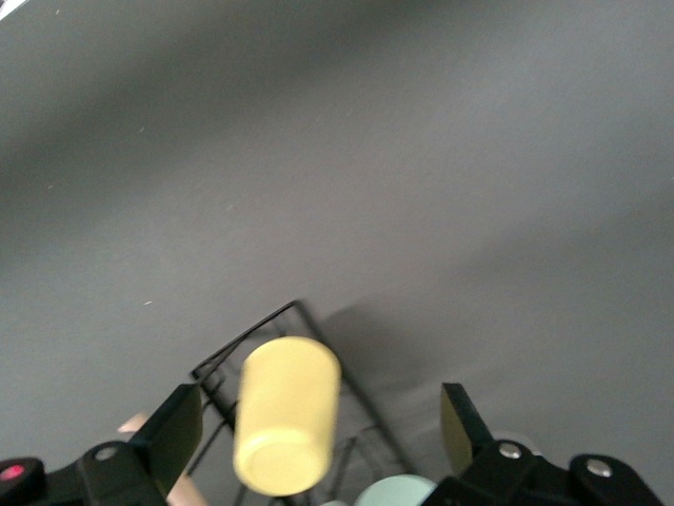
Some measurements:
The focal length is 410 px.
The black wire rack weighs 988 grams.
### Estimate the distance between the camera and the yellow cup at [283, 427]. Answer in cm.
24.6 cm

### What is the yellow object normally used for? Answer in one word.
Drinking

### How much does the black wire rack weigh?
988 grams

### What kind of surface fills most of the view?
A plain grey surface

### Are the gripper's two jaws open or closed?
The gripper's jaws are open.

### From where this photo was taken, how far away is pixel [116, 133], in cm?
38.7 cm

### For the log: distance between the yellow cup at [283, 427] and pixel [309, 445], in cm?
1.9 cm

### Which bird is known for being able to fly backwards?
The hummingbird

